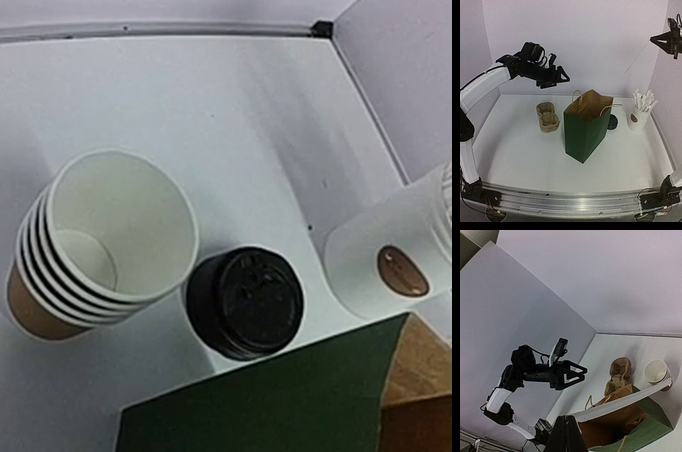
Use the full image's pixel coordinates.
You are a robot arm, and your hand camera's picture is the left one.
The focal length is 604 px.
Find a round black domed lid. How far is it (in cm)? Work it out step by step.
Position in the image: (243, 302)
Edges: (189, 323), (300, 286)
Apparent span = sqrt((300 - 189)^2 + (323 - 286)^2) = 117 px
Physical span ≈ 9.7 cm
Depth = focal length * physical span / apparent span = 604 * 9.7 / 117 = 50.1 cm
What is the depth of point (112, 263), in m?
0.394
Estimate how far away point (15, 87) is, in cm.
45.9
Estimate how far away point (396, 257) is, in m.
0.516
